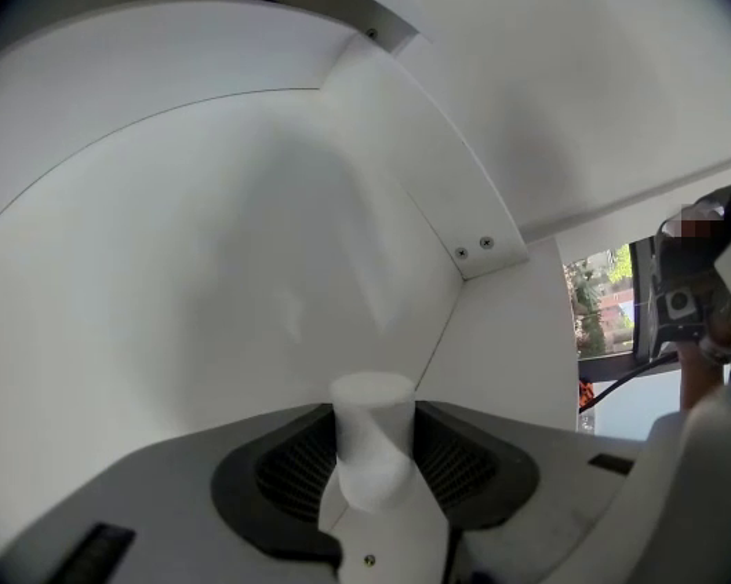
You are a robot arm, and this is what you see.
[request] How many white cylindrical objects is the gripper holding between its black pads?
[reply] One
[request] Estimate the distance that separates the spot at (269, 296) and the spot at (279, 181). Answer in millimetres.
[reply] 80 millimeters
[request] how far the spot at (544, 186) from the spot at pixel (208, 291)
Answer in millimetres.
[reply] 616 millimeters
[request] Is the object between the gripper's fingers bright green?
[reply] No, it's white.
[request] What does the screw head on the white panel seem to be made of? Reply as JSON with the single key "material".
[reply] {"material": "metal"}
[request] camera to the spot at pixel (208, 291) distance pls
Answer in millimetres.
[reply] 96 millimeters
